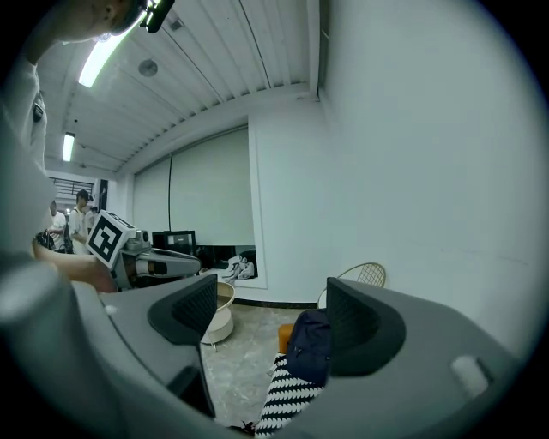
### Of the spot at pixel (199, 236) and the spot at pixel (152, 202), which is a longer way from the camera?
Probably the spot at pixel (152, 202).

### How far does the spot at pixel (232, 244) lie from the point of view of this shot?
Looks like 1.9 meters.

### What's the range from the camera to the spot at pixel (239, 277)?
About 1.6 meters.

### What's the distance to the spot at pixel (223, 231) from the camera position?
The spot at pixel (223, 231) sits about 2.0 meters away.

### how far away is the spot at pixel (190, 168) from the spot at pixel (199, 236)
Around 1.3 meters.

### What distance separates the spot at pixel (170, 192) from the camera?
I'd estimate 2.3 meters.

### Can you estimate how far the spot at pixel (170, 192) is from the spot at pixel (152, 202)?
Around 0.7 meters.

